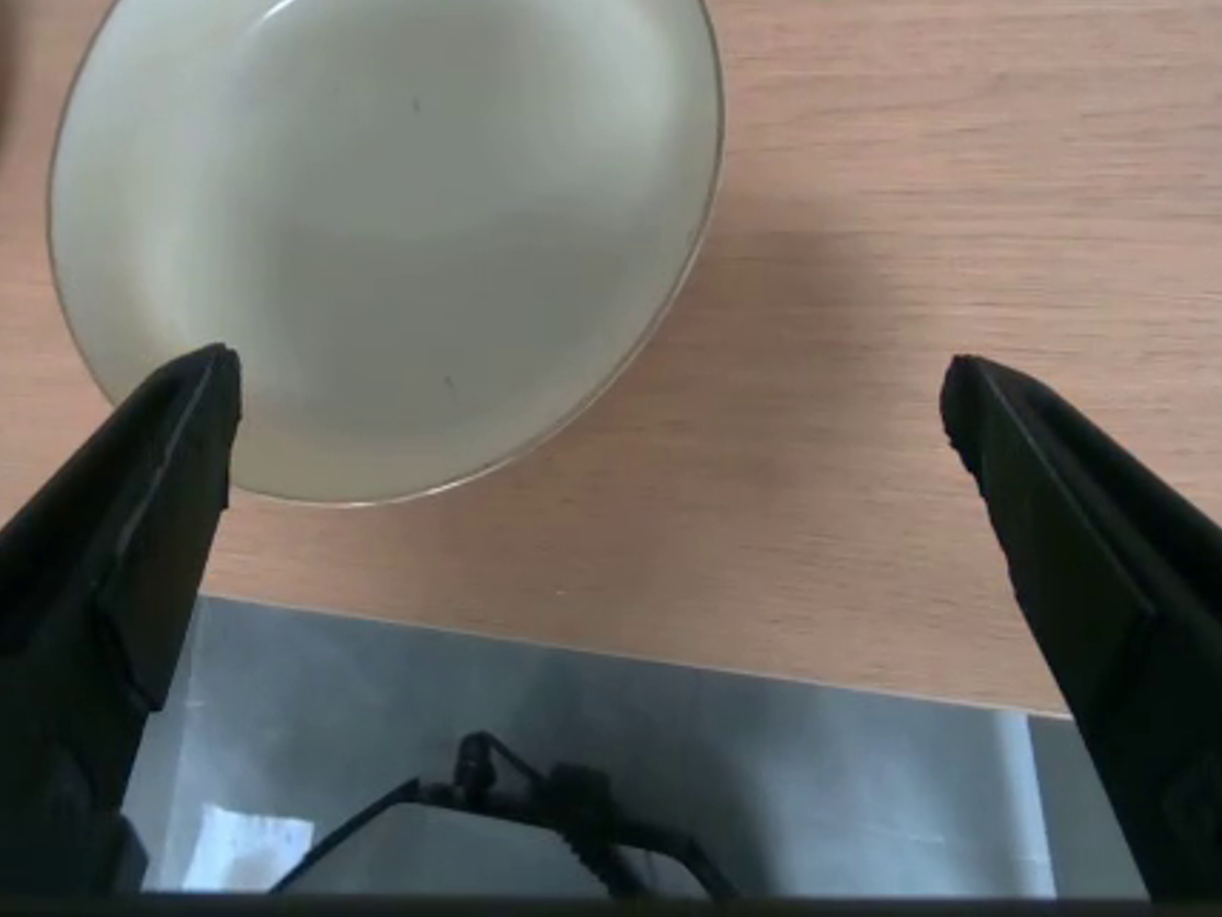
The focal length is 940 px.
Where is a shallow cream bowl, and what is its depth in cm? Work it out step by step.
Location: (386, 189)
Opposite edges: (49, 197), (712, 197)
Size in the image = 712 − 49 = 663 px
Actual size ≈ 13.5 cm
Depth = focal length × actual size / size in the image = 940 × 13.5 / 663 = 19.1 cm
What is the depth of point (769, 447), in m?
0.172
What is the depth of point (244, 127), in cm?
21.5
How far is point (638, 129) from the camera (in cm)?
19.1
